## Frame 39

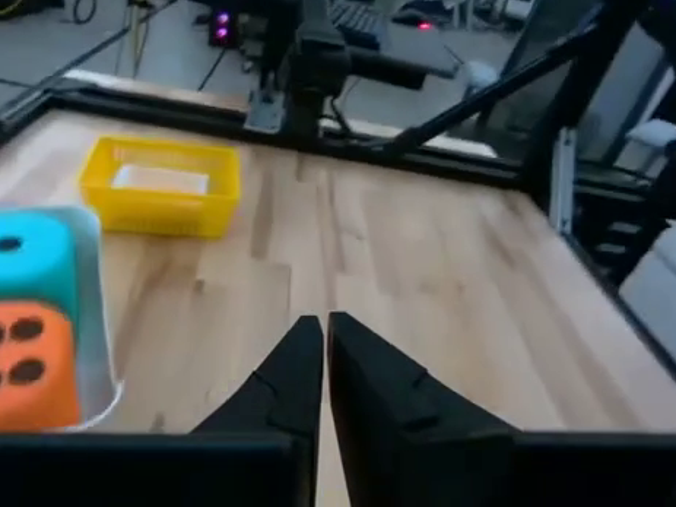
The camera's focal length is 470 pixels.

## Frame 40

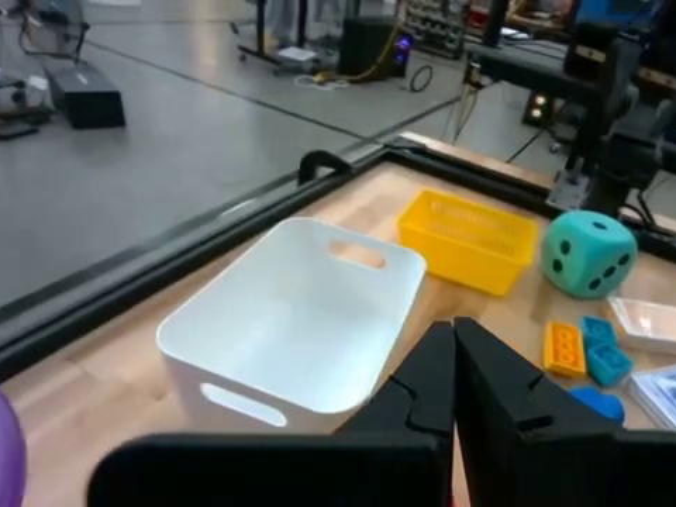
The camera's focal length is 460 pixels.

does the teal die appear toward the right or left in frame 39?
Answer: left
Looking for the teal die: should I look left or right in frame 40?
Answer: right
